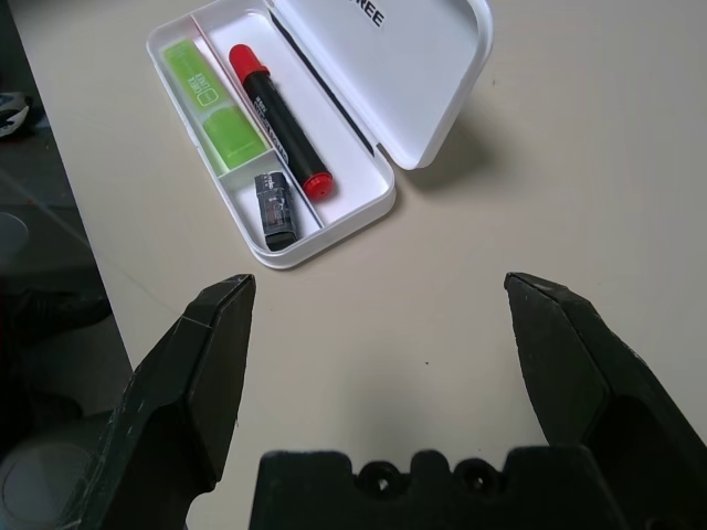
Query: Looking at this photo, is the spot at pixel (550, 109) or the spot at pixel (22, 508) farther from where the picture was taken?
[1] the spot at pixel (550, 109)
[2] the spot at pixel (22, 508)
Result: 2
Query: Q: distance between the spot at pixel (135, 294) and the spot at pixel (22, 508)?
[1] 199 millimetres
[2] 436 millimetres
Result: 1
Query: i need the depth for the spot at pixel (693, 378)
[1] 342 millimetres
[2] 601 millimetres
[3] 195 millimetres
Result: 3
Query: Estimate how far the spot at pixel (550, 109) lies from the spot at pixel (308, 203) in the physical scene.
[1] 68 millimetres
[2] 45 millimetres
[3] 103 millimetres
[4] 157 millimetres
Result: 4
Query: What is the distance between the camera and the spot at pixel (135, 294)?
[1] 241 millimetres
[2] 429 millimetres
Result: 1
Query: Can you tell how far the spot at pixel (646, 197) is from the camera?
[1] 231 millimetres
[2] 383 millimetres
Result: 1
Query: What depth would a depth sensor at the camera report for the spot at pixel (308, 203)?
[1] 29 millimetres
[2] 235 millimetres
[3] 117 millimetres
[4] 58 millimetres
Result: 2
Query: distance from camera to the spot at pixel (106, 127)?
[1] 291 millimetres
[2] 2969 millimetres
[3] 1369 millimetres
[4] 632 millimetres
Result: 1
